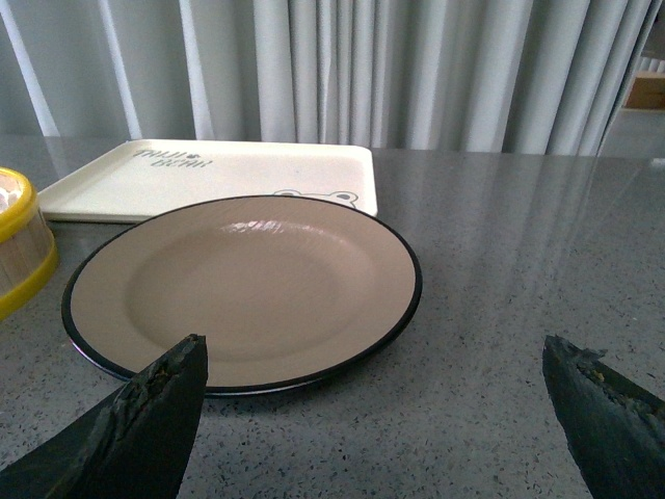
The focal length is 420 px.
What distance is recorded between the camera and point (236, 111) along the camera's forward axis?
0.694m

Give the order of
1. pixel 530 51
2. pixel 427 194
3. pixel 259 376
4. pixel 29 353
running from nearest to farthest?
pixel 259 376 → pixel 29 353 → pixel 427 194 → pixel 530 51

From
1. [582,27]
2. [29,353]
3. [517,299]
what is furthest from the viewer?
[582,27]

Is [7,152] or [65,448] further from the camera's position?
[7,152]

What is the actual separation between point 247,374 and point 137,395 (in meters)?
0.128

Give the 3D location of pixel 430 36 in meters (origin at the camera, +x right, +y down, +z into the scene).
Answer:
(0.144, -0.320, 0.604)

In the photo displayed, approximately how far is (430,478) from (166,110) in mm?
696

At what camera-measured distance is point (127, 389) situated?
7.7 centimetres

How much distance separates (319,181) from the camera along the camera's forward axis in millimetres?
542

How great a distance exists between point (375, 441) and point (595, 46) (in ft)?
2.104

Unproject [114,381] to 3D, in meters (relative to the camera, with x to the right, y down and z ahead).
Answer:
(-0.134, 0.077, 0.251)

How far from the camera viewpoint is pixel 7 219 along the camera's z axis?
0.969 feet

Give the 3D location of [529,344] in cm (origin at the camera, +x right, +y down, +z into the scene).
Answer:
(13.7, 6.3, 28.6)

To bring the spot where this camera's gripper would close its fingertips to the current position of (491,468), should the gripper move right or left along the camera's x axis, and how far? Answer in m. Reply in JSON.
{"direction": "right", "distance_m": 0.072}

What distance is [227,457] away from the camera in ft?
0.686

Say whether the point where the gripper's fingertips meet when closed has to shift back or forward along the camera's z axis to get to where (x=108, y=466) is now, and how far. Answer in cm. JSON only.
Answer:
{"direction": "back", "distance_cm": 3.5}

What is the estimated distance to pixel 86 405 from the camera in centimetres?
23.5

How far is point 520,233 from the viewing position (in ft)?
1.424

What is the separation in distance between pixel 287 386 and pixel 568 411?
128 millimetres

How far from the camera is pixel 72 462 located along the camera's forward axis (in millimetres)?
62

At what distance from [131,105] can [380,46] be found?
16.07 inches

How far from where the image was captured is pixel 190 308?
0.281 meters

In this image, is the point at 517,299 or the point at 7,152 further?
the point at 7,152

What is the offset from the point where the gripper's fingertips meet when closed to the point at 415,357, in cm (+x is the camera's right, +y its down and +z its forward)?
(4.6, 4.5, 17.3)

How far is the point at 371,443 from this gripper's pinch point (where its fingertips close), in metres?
0.141

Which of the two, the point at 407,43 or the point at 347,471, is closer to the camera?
the point at 347,471

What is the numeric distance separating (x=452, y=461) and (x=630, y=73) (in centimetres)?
66.5
